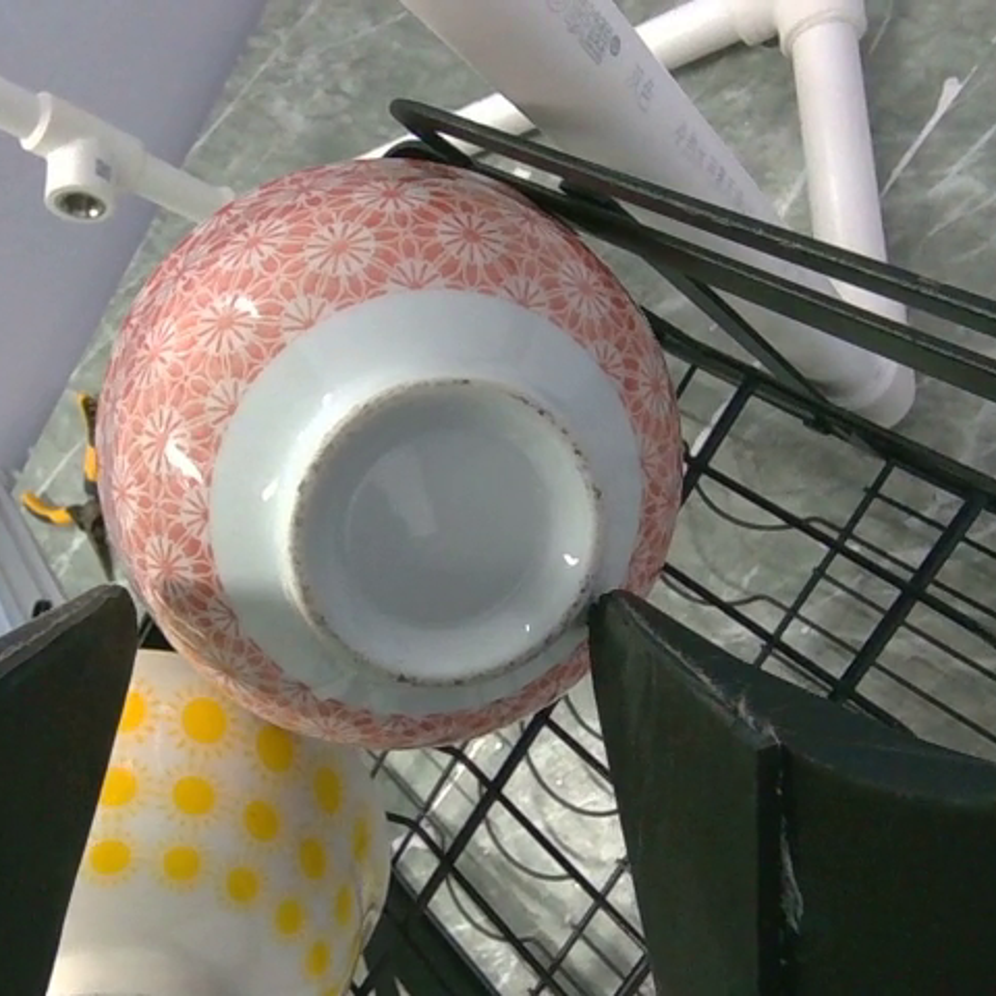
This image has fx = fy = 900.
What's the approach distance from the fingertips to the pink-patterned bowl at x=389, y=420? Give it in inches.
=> 0.3 in
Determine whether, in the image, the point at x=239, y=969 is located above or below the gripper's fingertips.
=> below
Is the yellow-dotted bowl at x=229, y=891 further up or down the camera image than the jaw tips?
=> down
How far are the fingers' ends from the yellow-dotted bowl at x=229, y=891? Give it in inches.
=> 2.4 in
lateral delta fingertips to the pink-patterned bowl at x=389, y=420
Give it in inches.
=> 0.2 in to the right
